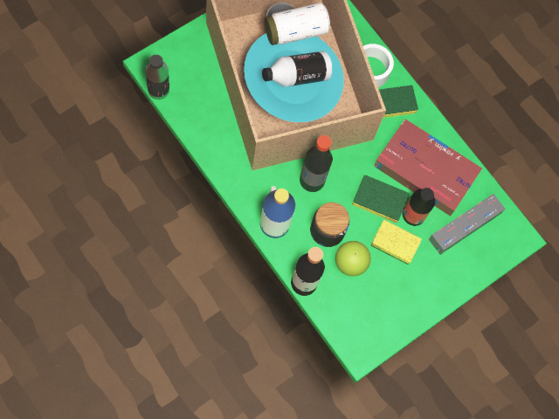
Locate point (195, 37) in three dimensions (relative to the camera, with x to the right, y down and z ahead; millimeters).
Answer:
(-204, -418, 2444)

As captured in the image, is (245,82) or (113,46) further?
(113,46)

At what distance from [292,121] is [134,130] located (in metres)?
0.979

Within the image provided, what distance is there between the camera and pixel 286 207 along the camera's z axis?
2150 mm

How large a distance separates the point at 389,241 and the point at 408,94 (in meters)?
0.373

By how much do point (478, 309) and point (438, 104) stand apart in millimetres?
683

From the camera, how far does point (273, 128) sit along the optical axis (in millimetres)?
2379

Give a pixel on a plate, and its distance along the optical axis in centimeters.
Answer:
(293,97), 234.0 centimeters

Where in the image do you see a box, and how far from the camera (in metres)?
[427,166], 2.336 metres

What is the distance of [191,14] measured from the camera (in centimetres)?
330.4

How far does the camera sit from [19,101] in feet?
10.360

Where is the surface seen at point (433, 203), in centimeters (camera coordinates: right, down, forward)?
(34.2, -1.3, 223.9)

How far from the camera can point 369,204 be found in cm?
231.3

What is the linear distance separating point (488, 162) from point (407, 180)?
0.971 meters

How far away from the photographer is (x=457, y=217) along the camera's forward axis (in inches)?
90.75

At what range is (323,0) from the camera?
2484mm

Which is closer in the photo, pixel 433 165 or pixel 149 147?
pixel 433 165

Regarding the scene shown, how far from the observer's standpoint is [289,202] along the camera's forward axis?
84.78 inches

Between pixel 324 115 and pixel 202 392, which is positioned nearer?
pixel 324 115
